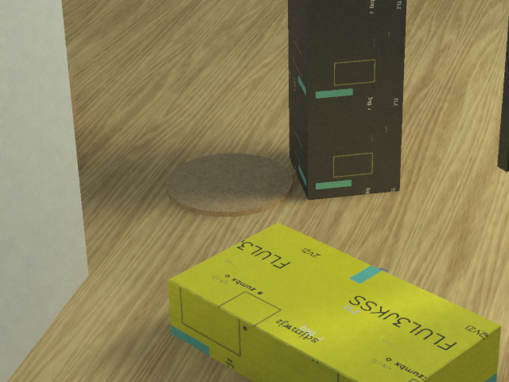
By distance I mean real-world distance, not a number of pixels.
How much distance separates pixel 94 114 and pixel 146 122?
0.047m

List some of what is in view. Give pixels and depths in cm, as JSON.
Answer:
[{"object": "coaster", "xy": [229, 185], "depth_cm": 89.8}]

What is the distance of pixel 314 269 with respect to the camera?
2.384 ft

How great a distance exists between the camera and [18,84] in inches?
26.53

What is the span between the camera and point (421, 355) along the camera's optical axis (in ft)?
2.130

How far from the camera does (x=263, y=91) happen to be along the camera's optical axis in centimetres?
105.6

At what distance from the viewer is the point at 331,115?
2.804ft

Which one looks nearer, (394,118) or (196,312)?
(196,312)

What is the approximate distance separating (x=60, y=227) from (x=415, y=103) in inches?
15.13

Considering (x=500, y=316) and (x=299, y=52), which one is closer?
(x=500, y=316)

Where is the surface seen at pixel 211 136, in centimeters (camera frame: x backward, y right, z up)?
(-98.0, -3.4, 4.3)

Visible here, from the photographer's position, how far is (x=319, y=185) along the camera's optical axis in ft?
2.881

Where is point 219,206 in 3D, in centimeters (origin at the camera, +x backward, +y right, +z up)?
(-86.9, -2.4, -1.1)

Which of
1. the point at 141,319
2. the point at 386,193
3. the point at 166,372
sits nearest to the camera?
the point at 166,372

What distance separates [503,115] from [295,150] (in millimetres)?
263

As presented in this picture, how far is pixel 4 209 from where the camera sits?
0.674 metres

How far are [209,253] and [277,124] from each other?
205 mm

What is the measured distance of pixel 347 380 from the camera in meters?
0.635
